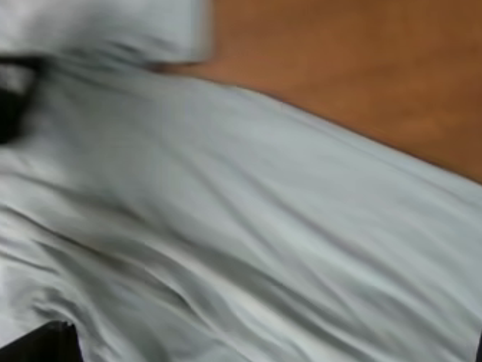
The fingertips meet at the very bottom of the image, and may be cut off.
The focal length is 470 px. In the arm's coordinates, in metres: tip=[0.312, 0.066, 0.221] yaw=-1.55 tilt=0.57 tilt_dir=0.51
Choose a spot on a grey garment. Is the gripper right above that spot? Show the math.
Grey garment: at (280, 270)
Spot straight below the gripper: (378, 249)
Offset right in the image ~ -0.070 m
Offset up in the image ~ -0.019 m
Image right, in the arm's axes = (cos(yaw), sin(yaw)) = (cos(-1.55), sin(-1.55)) = (0.021, -1.000)
Image up, in the arm's axes = (-sin(yaw), cos(yaw)) = (1.000, 0.021)
Move = offset right * image right + offset up * image up = -0.070 * (0.021, -1.000) + (-0.019) * (1.000, 0.021) = (-0.020, 0.070) m
Target = tip + move = (0.312, 0.066) + (-0.020, 0.070) = (0.292, 0.136) m
Length of the move = sqrt((-0.020)**2 + 0.070**2) = 0.073 m
Lined up (within 0.02 m)? 0.073 >= 0.02, so no
